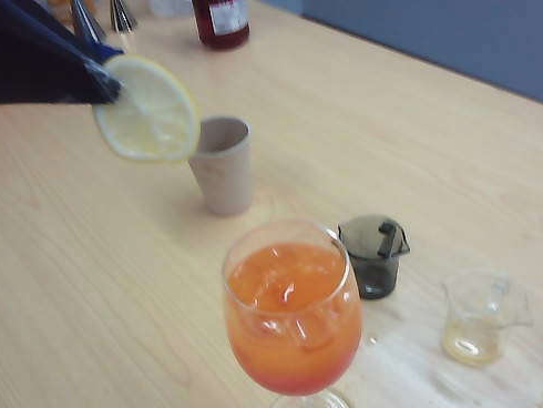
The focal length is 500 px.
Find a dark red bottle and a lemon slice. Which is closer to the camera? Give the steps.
Dark red bottle: at (223, 19), depth ≈ 83.1 cm
Lemon slice: at (151, 124), depth ≈ 22.9 cm
Comparison: 22.9 < 83.1
Closer to the camera: lemon slice
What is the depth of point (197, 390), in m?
0.43
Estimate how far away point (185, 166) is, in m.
0.65
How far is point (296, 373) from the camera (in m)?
0.26
